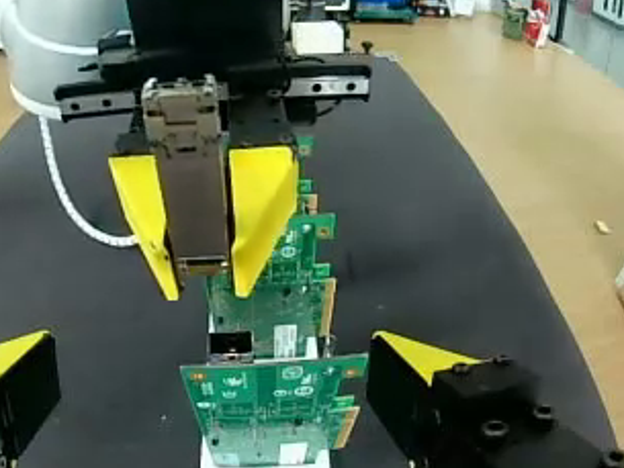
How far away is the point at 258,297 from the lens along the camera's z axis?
23.1 centimetres

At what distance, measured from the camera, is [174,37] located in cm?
15.7

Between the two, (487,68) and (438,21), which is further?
(438,21)

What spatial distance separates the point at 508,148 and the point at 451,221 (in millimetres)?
1765

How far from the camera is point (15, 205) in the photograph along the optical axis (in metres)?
0.424

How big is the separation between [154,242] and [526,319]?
316mm

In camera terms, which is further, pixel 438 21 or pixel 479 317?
pixel 438 21

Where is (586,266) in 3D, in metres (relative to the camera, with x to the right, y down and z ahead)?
(1.026, 0.146, 1.367)

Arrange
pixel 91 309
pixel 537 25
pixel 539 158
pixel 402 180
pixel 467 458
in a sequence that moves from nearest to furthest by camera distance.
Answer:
1. pixel 467 458
2. pixel 91 309
3. pixel 402 180
4. pixel 539 158
5. pixel 537 25

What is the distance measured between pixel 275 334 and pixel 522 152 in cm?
201.6

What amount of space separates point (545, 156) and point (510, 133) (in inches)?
9.35

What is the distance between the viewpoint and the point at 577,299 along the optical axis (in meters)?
1.263

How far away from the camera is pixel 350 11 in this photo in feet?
10.898

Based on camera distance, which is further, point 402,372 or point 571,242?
point 571,242

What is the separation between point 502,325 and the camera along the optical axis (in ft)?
1.079

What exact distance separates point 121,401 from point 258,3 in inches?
10.48

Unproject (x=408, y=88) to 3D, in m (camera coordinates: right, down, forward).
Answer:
(0.162, -0.229, 0.662)

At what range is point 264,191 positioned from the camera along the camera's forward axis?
0.144m

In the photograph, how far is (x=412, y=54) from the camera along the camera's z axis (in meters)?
2.836

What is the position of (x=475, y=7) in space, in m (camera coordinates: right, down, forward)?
(1.822, -2.272, 3.850)

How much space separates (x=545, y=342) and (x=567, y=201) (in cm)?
162.9

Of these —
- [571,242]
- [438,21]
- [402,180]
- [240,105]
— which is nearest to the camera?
[240,105]

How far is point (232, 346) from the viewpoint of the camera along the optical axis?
141 mm
